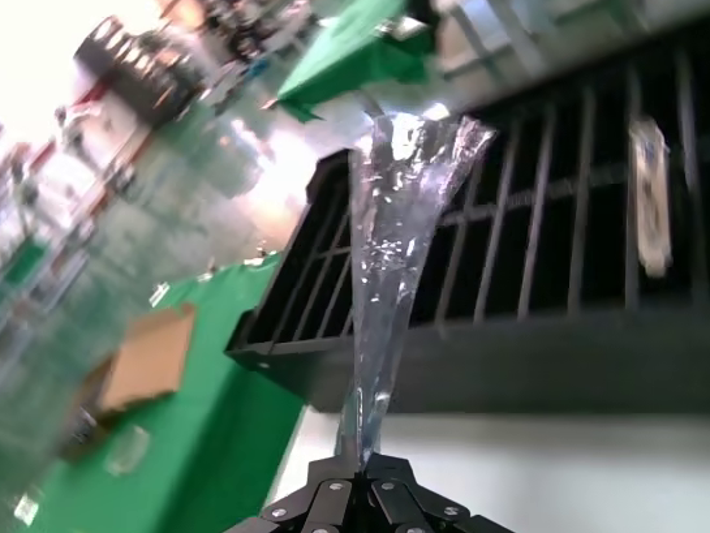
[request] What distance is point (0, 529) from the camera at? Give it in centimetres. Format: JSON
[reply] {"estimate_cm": 311}
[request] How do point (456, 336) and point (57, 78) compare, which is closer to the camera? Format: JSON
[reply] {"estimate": "point (456, 336)"}
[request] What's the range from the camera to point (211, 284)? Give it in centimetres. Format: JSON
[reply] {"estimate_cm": 123}
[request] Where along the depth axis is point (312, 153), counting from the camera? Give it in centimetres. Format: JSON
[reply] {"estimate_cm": 345}
